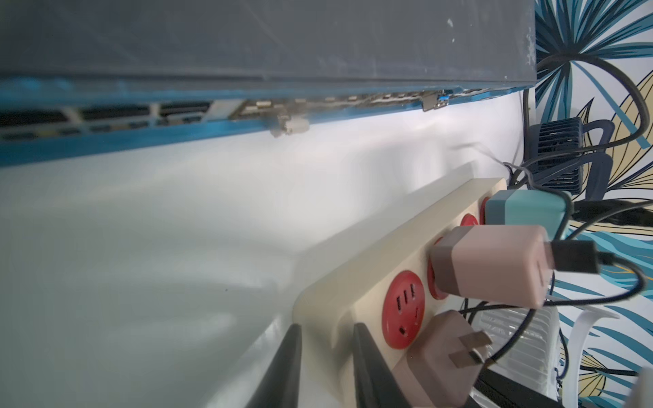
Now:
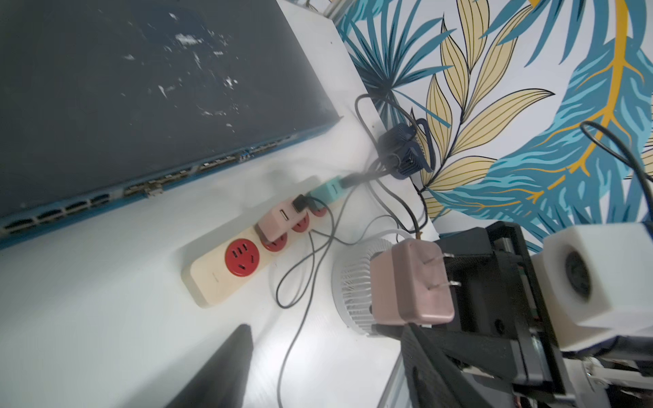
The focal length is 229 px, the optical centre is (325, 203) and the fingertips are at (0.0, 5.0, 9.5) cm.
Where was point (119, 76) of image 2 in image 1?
out of view
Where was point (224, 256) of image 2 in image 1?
[383, 303]
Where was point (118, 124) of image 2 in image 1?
out of view
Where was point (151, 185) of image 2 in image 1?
[292, 108]
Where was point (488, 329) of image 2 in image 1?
out of view
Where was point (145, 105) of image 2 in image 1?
out of view
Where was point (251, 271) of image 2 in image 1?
[409, 342]
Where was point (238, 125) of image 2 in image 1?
[462, 47]
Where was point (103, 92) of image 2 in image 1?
out of view
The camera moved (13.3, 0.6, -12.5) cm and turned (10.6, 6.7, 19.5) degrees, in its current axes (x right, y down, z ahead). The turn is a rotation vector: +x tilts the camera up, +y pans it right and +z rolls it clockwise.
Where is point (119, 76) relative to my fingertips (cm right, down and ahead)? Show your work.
Match in image 1: out of view, so can't triangulate
Depth by eye ≈ 20.5 cm
Right of the camera ≈ -18.6 cm
Down from the camera ≈ -10.7 cm
Offset = (right, down, depth) - fingertips = (-18.6, -10.7, 20.5) - (0.0, 5.0, 9.5) = (-18.6, -15.7, 11.0) cm
Between the fingers? no
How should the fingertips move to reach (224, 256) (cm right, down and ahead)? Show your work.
Match in image 1: (383, 303)
Lens distortion: small
With the camera's turn undone = (383, 303) rotated by (-10.6, -6.7, -19.5) degrees = (399, 330)
Shift in x = 399 - 224 = 175 px
Pixels from centre = 399 - 325 = 74 px
Depth = (focal length · move right - pixels from centre · move ahead) / shift = (229 · 13.3 - 74 · (-12.5)) / 175 = (3045.7 - (-925)) / 175 = 3970.7 / 175 = 22.7 cm
Right of the camera ≈ -10.1 cm
Down from the camera ≈ 5.0 cm
Offset = (right, down, depth) - fingertips = (-10.1, 5.0, 22.7) - (0.0, 5.0, 9.5) = (-10.1, 0.0, 13.2) cm
Between the fingers? no
